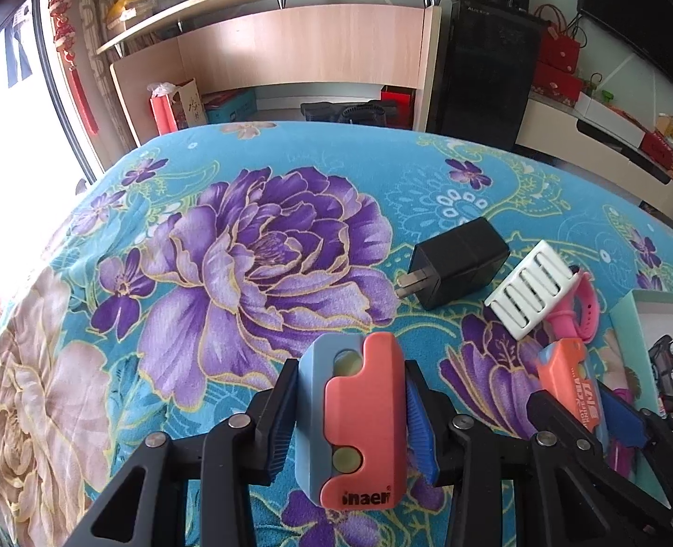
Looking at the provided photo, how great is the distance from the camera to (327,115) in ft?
3.361

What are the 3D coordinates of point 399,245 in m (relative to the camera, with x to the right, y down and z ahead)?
(0.043, -0.019, 0.192)

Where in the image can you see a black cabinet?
[483, 53]

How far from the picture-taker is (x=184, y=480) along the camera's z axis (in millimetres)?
60

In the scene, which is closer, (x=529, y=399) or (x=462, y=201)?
(x=529, y=399)

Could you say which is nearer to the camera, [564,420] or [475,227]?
[564,420]

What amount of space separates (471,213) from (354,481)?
20.2 centimetres

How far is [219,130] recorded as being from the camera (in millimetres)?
326

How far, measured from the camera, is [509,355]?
0.144 metres

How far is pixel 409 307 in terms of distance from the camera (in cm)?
16.5

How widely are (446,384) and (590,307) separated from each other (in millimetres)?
132

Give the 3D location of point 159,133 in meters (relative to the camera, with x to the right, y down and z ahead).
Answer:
(-0.799, -0.642, 1.016)

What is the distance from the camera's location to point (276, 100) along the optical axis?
54.86 inches

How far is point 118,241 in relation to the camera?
0.206 m

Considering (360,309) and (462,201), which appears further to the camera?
(462,201)

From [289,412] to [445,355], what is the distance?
3.69 inches

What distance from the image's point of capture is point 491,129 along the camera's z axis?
943 millimetres

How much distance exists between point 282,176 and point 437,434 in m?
0.235
